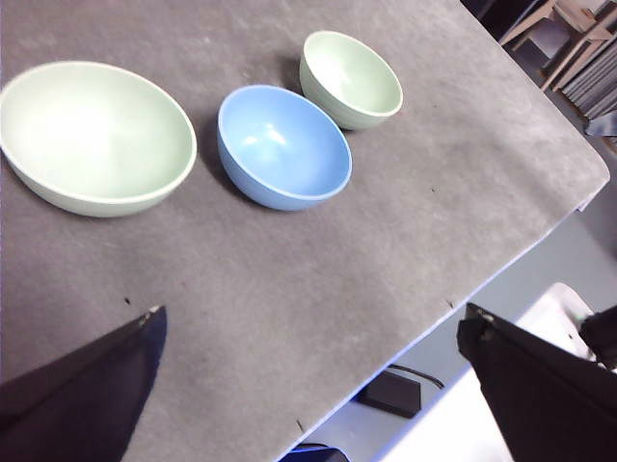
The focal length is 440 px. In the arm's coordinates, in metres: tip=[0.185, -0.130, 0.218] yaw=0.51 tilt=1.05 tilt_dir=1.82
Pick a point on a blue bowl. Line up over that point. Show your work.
Blue bowl: at (284, 146)
Where the gripper would land: (183, 450)
Error right in the picture ≈ 0.054 m
Error up in the picture ≈ 0.302 m
Picture right, in the arm's axes = (cos(yaw), sin(yaw)) = (cos(0.51), sin(0.51)) = (0.873, 0.488)
Picture up, in the arm's axes = (-sin(yaw), cos(yaw)) = (-0.488, 0.873)
Move = error right × picture right + error up × picture up = 0.054 × (0.873, 0.488) + 0.302 × (-0.488, 0.873) = (-0.100, 0.290) m
Target = tip + move = (0.185, -0.130) + (-0.100, 0.290) = (0.085, 0.160) m
Distance to move = √((-0.100)² + 0.290²) = 0.307 m
Lined up before moving (within 0.02 m)? 0.307 ≥ 0.02, so no
